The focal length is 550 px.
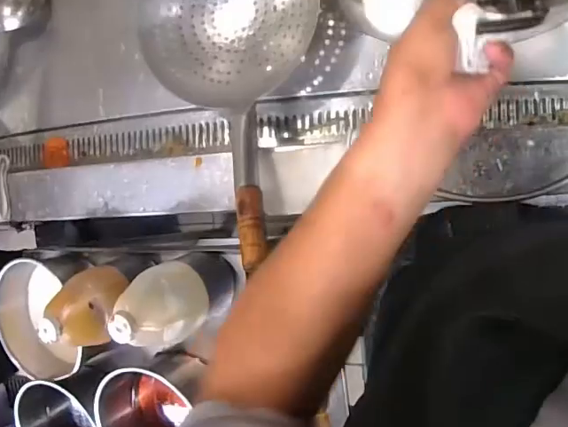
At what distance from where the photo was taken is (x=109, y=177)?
0.779 m

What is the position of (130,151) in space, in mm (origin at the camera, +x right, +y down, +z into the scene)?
(-249, -92, 842)

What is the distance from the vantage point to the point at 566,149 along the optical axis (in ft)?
1.894

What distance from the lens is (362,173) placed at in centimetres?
33.7

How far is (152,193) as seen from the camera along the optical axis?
756mm

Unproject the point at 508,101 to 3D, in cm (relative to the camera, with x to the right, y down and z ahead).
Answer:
(29.6, -15.1, 67.3)

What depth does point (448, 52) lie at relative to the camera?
1.098 feet

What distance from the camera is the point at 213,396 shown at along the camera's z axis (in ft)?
1.195

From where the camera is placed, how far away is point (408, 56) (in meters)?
0.329

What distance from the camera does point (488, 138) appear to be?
60.2 cm

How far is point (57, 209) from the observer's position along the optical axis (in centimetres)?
81.6
